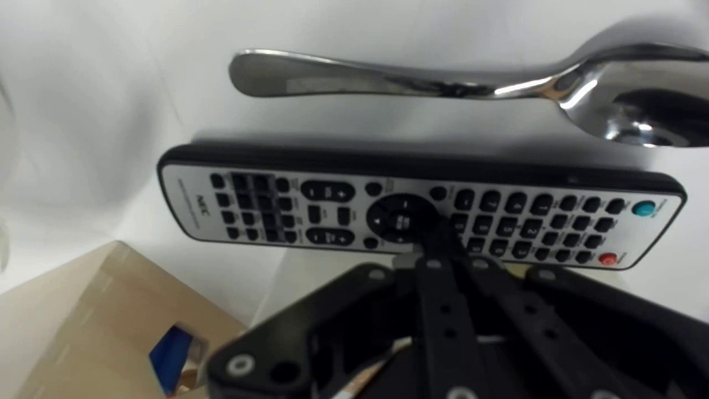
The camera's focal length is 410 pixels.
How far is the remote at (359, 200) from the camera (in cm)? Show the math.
True span ~ 20.1 cm
Edge pixels: (162, 187), (671, 223)
Span in the image = sqrt((671 - 162)**2 + (223 - 187)**2) = 510 px
Distance = focal length * true span / span in the image = 410 * 20.1 / 510 = 16.2 cm
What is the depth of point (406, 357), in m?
0.090
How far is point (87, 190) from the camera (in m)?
0.193
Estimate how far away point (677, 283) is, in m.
0.207
